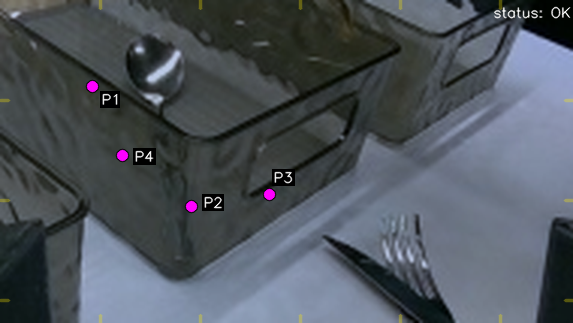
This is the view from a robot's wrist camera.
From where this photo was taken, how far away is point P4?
270 mm

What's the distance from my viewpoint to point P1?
265 mm

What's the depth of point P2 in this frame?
258 mm

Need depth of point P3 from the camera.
307 mm

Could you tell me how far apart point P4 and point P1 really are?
31 mm

